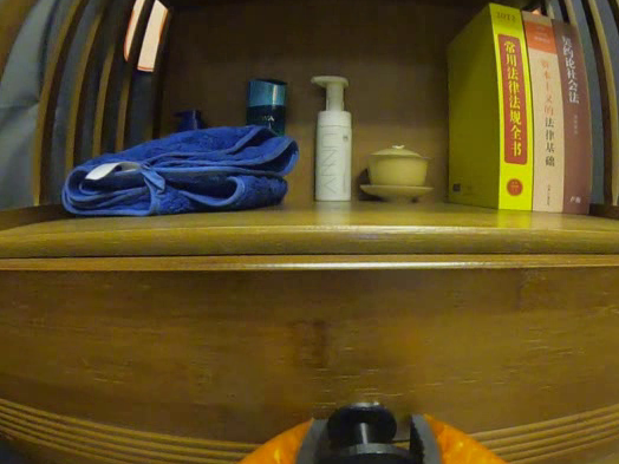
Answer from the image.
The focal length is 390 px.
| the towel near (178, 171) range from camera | 0.258 metres |
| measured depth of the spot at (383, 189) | 0.466 metres |
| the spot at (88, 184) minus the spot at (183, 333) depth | 0.146 metres |
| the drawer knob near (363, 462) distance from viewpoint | 0.102 metres |
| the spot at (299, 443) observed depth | 0.118 metres |
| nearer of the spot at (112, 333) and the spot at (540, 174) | the spot at (112, 333) |
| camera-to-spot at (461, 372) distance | 0.140 metres |
